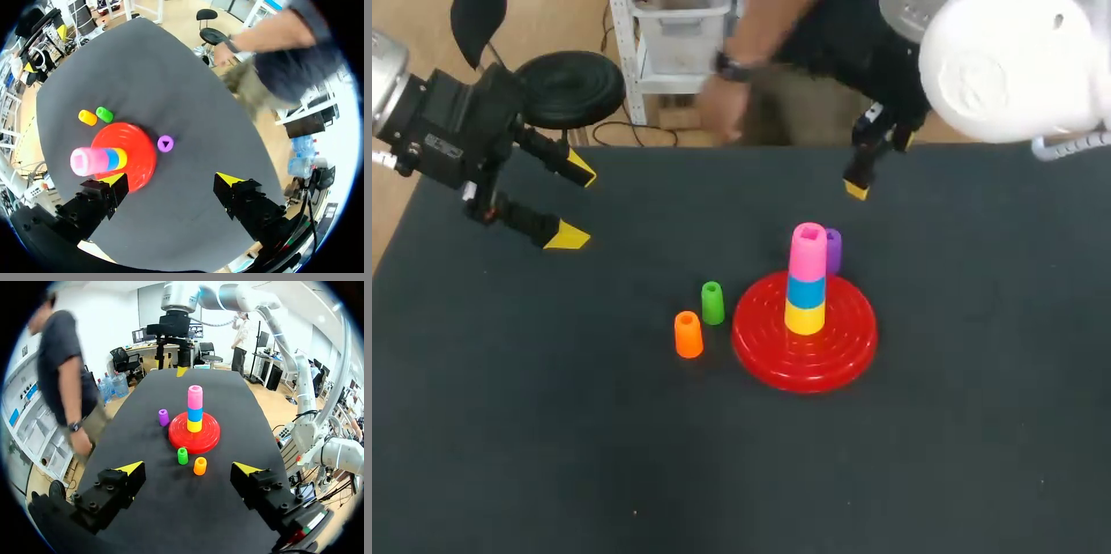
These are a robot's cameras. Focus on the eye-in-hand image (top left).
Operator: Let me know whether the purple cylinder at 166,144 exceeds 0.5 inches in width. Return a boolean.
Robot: true
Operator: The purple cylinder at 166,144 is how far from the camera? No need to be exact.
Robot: 10 inches
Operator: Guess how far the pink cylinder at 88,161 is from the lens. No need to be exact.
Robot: 5 inches
